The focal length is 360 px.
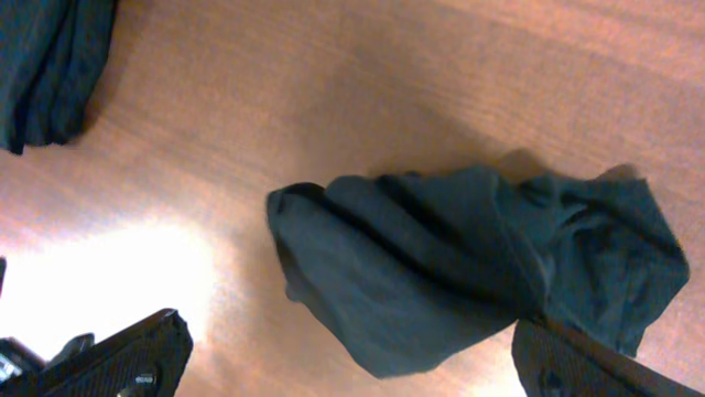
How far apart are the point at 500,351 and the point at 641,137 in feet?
0.766

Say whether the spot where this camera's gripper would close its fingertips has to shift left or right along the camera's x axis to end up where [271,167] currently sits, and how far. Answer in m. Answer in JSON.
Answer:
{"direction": "left", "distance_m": 0.087}

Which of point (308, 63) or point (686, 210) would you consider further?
point (308, 63)

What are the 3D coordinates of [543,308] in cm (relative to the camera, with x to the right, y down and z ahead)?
(16.6, 9.4, 30.4)

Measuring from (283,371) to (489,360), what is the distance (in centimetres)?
21.1

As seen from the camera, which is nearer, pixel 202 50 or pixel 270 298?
pixel 270 298

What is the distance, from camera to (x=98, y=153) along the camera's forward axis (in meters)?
0.454

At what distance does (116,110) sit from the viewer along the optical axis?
17.80 inches

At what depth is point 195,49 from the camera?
432 millimetres

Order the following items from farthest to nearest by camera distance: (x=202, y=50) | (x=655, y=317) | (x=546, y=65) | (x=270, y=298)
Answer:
1. (x=202, y=50)
2. (x=270, y=298)
3. (x=546, y=65)
4. (x=655, y=317)

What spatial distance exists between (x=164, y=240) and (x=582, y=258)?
440mm

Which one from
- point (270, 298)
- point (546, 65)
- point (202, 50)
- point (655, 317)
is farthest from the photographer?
point (202, 50)

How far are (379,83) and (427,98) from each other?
0.054m

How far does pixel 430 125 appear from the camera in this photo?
0.363 meters

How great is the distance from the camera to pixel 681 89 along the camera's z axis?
31.4cm

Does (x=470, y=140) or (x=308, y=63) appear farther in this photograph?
(x=308, y=63)

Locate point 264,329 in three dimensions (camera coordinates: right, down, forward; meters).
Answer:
(-0.092, 0.144, 0.391)

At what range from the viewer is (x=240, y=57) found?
417 millimetres

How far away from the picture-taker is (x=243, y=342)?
1.296ft

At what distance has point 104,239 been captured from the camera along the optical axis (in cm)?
44.5

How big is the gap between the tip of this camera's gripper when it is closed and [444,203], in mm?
256

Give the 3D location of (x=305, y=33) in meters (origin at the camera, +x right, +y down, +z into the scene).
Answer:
(-0.049, -0.184, 0.400)

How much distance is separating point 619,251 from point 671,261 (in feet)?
0.125

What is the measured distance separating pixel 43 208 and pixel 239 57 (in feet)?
1.095

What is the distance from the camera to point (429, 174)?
1.179 ft

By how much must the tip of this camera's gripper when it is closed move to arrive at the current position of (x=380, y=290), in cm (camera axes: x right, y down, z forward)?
(2.6, 4.2, 20.1)

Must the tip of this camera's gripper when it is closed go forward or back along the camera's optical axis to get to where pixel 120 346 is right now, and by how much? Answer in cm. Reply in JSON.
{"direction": "back", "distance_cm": 2.4}
